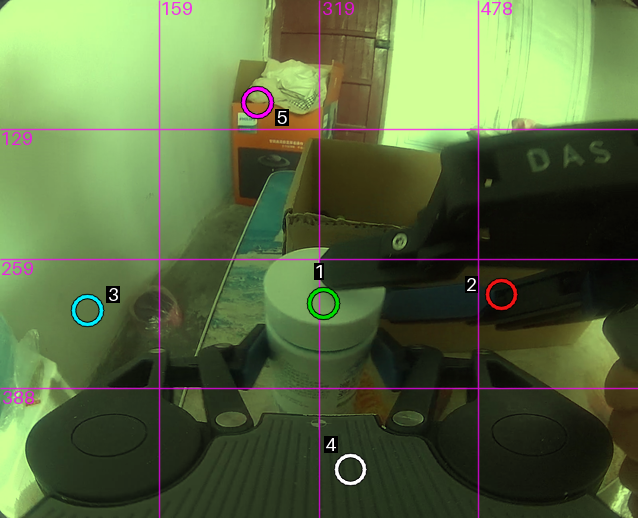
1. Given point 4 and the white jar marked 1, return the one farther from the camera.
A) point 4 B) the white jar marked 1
B)
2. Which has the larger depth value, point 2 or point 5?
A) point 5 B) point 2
A)
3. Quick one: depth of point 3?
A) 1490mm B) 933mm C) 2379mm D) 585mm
D)
